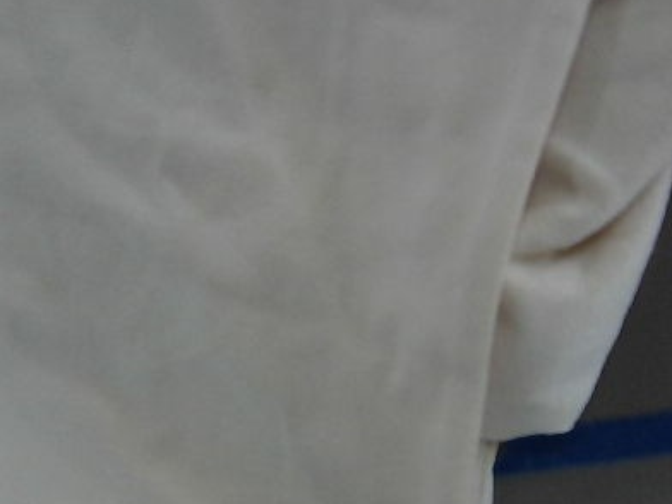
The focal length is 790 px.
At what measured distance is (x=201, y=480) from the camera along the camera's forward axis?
0.609 feet

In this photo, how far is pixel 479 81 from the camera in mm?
163

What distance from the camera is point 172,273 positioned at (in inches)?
7.23

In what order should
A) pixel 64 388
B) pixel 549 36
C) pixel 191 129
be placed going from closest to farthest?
pixel 549 36, pixel 191 129, pixel 64 388

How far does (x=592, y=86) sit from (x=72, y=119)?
113 millimetres

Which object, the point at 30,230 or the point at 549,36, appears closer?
the point at 549,36

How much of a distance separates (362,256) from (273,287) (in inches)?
0.86

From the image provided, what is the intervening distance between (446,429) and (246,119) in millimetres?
80

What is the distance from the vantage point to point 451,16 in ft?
0.532

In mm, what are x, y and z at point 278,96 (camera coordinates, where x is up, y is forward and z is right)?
(33, 173, -12)

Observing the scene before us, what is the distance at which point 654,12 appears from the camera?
6.08 inches

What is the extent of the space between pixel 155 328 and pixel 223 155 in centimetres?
4.4

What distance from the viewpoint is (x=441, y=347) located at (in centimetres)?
16.6

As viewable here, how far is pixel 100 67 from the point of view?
0.178 m

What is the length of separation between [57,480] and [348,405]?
0.266 feet

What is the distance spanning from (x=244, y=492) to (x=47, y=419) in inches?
2.19

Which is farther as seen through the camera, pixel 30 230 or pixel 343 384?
pixel 30 230

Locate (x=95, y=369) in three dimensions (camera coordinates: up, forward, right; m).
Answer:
(-0.029, 0.195, -0.059)

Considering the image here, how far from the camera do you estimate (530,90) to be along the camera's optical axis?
15.9 cm

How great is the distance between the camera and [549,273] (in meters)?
0.161

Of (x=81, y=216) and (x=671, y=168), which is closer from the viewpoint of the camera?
(x=671, y=168)

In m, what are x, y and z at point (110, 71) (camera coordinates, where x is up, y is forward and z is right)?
(0.039, 0.178, -0.049)

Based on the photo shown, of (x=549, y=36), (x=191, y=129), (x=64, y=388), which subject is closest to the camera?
(x=549, y=36)
